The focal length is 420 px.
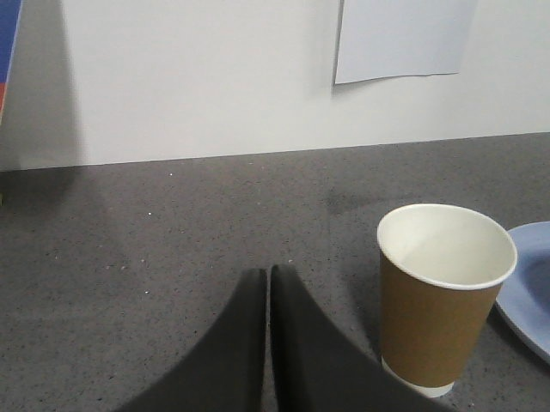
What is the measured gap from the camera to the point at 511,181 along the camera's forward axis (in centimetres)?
59.7

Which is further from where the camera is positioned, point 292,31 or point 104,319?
point 292,31

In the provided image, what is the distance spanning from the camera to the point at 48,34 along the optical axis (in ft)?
1.856

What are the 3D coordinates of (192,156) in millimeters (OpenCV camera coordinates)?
(-120, -51, 685)

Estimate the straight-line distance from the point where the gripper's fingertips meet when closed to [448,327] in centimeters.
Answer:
20.3

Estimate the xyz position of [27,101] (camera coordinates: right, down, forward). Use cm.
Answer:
(-33.9, -12.3, 60.9)

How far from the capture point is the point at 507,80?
67.5cm

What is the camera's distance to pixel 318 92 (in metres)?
0.650

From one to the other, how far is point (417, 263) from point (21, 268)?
408mm

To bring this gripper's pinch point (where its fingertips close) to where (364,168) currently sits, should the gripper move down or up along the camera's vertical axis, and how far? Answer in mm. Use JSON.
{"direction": "up", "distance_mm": 59}

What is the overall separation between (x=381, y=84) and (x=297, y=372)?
25.06 inches

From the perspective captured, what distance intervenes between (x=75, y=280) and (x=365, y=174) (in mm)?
401

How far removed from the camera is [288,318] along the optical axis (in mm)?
88

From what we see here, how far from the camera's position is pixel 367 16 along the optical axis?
0.586m

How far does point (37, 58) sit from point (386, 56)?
0.485 meters

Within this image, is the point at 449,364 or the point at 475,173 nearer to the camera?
the point at 449,364

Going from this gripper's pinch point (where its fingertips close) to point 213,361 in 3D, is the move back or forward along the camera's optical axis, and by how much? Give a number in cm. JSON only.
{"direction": "back", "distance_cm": 4.8}

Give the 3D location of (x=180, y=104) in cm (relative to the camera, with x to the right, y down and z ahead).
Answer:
(-13.0, -12.5, 63.6)

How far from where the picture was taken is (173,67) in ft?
1.987

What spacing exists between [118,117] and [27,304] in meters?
0.308

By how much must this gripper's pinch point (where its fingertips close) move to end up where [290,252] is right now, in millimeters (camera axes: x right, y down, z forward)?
(26, 42, 351)

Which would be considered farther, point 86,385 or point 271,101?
point 271,101

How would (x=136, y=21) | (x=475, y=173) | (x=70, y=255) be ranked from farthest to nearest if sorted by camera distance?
(x=475, y=173), (x=136, y=21), (x=70, y=255)

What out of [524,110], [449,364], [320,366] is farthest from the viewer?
[524,110]

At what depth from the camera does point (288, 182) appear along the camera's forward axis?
606mm

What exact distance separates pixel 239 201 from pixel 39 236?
245 millimetres

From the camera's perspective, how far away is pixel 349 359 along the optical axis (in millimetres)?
73
